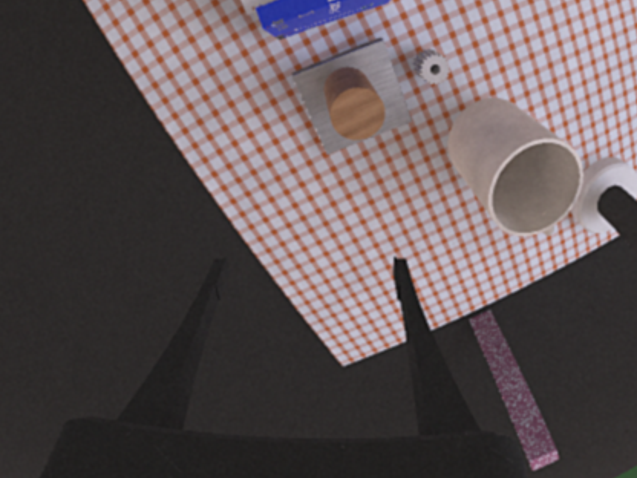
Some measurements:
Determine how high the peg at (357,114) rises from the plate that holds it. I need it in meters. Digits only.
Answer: 0.066
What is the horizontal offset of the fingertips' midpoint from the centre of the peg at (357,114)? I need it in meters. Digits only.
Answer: 0.041
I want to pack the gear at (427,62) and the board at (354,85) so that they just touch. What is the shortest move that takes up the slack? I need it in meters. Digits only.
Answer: 0.018
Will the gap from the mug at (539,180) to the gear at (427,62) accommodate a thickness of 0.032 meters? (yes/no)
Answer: Yes
